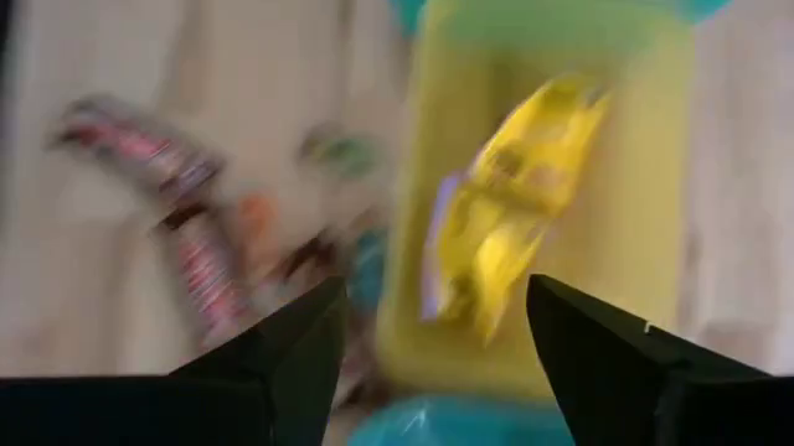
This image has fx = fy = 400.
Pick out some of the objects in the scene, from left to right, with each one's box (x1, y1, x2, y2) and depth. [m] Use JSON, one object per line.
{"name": "brown wrapped candy", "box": [56, 95, 223, 206], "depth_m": 0.264}
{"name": "brown wrapped candy", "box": [159, 203, 257, 347], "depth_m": 0.256}
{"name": "yellow plastic container", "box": [377, 0, 691, 399], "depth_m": 0.241}

